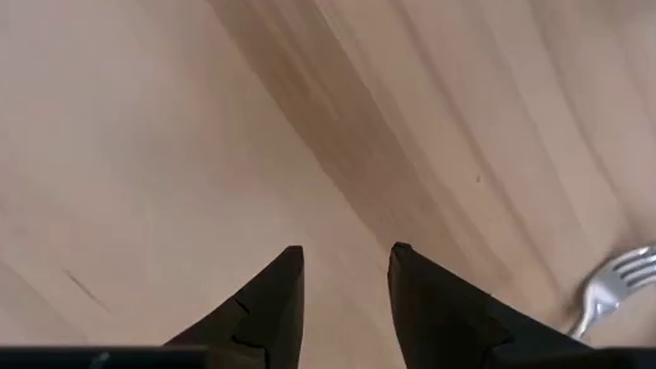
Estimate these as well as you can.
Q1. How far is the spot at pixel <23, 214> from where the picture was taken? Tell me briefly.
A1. The range from the camera to the spot at pixel <23, 214> is 5.3 in.

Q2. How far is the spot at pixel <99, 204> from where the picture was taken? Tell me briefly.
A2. The range from the camera to the spot at pixel <99, 204> is 5.5 in.

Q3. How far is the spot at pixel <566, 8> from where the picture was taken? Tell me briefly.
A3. The range from the camera to the spot at pixel <566, 8> is 5.7 in.

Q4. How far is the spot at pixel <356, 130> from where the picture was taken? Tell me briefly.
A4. The range from the camera to the spot at pixel <356, 130> is 5.7 in.

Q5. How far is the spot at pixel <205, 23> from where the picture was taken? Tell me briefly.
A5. The range from the camera to the spot at pixel <205, 23> is 5.0 in.

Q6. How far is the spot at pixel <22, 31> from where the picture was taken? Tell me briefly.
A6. The range from the camera to the spot at pixel <22, 31> is 4.7 in.

